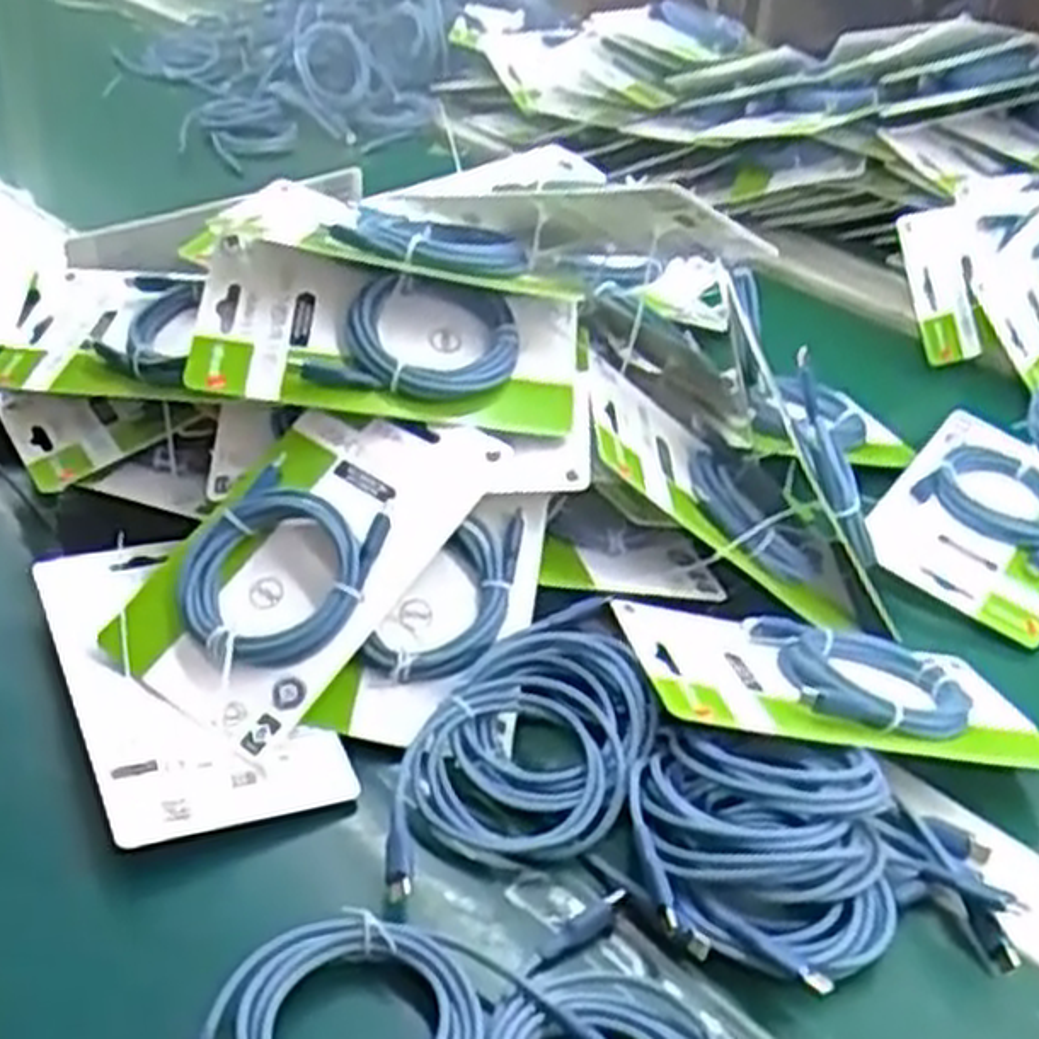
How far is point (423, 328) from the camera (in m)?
0.599
